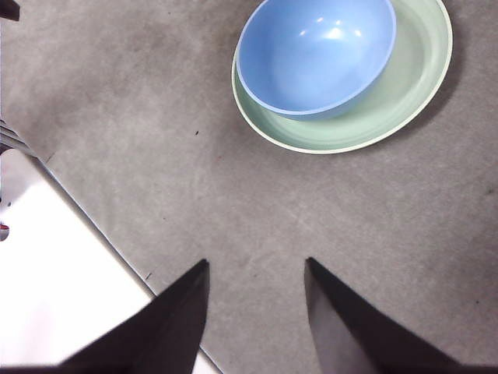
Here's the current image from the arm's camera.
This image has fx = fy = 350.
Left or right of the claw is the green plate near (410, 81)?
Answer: right
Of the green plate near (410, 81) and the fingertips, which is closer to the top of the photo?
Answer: the green plate near (410, 81)
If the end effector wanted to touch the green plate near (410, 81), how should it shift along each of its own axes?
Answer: right 5.4 in / up 1.8 in / forward 8.7 in
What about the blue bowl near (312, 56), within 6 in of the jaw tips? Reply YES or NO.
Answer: NO
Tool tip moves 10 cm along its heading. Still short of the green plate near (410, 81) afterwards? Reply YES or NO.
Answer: YES
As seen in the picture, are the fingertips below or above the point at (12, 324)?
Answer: above
